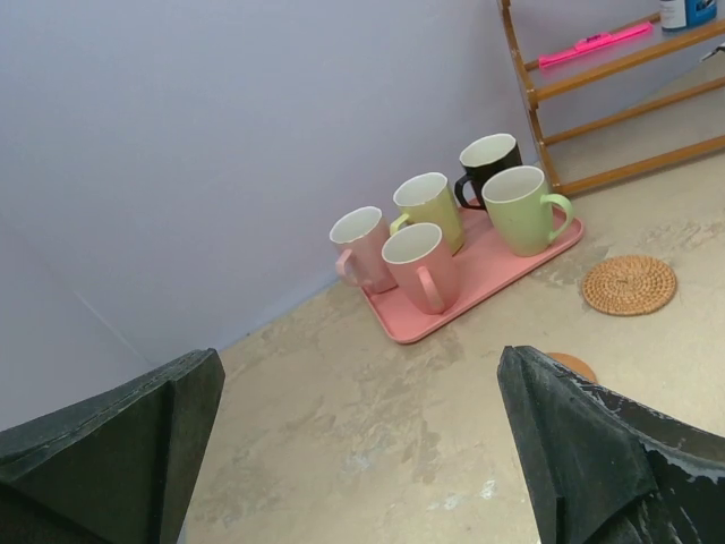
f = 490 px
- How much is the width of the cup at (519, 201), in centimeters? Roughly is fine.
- around 8 cm
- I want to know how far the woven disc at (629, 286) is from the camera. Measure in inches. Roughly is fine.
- around 22 in
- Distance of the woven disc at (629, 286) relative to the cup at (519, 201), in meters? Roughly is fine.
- around 0.16 m
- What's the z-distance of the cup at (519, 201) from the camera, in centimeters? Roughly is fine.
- around 60 cm
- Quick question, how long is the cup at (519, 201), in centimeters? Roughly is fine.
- around 12 cm
